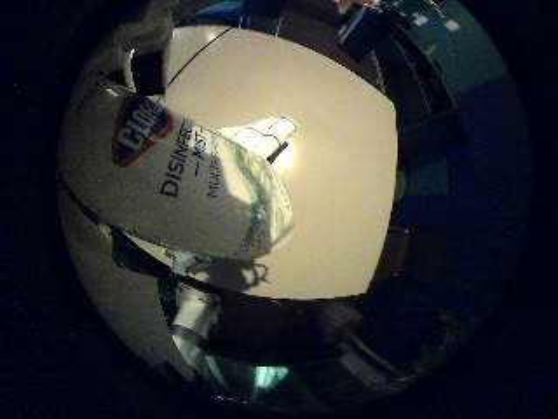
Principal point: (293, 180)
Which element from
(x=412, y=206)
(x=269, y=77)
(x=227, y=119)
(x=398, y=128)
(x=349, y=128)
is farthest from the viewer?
(x=412, y=206)

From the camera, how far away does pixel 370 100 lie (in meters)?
0.444

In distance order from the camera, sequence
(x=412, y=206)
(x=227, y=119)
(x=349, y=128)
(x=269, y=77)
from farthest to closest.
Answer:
(x=412, y=206) → (x=349, y=128) → (x=269, y=77) → (x=227, y=119)

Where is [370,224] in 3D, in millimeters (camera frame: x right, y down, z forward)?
(232, 149, 357)

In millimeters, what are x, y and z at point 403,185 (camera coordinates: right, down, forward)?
(1094, 102, 1087)

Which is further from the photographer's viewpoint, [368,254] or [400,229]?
[400,229]

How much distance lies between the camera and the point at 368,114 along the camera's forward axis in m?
0.424

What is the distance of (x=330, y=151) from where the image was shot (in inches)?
13.70

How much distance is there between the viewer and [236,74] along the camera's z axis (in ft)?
0.982

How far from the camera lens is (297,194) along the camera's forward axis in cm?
30.4

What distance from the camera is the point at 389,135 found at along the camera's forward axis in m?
0.446

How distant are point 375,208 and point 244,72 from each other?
0.577 metres

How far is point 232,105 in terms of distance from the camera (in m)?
0.287

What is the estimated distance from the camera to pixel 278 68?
34.1 cm

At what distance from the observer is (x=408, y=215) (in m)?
0.937

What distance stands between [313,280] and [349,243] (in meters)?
0.141

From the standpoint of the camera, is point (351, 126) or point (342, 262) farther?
point (351, 126)

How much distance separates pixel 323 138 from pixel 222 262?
0.394 meters

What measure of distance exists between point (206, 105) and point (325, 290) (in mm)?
586

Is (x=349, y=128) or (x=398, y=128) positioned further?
(x=398, y=128)

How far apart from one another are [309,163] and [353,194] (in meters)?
0.155

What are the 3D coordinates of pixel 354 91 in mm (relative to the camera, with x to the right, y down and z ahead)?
(228, -322, 423)

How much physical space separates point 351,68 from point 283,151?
2.363 meters
